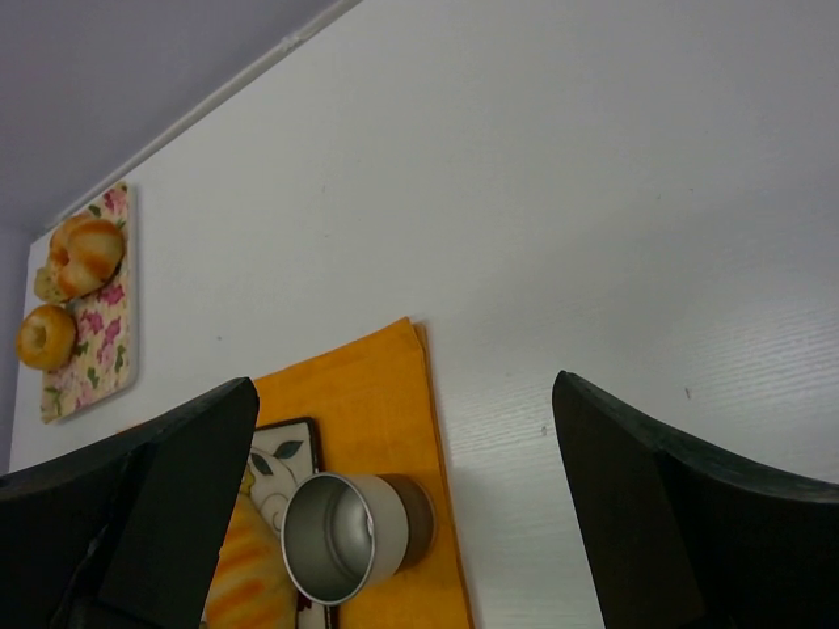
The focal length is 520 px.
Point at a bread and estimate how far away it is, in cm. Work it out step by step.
Position in the image: (47, 330)
Opposite edges: (36, 369), (56, 305)
Apparent size = √((56 - 36)² + (369 - 305)²) = 67 px
Actual size ≈ 8.8 cm
Depth = focal length · actual size / apparent size = 520 · 8.8 / 67 = 68.3 cm
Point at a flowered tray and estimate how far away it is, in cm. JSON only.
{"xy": [100, 370], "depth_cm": 65.6}
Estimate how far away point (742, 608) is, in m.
0.064
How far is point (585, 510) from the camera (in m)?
0.121
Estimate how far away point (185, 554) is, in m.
0.106
